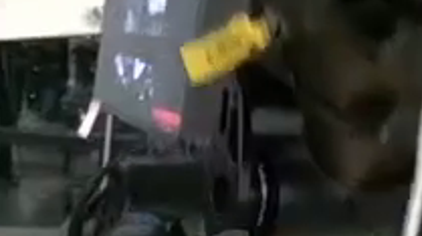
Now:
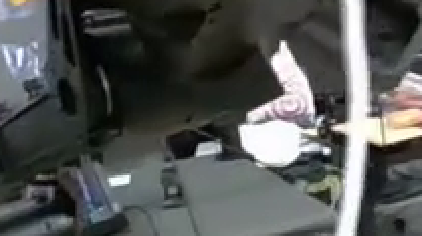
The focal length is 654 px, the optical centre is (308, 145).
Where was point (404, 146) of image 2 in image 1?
out of view
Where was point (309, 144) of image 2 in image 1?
hidden
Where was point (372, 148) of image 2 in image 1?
out of view
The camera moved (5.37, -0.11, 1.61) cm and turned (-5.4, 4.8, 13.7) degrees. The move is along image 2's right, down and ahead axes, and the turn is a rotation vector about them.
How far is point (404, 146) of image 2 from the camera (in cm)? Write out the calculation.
Same point in image 1: out of view, so can't triangulate
Depth by eye ≈ 230.9 cm
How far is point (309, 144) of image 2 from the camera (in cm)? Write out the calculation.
Same point in image 1: hidden, so can't triangulate
Depth by eye ≈ 318.3 cm
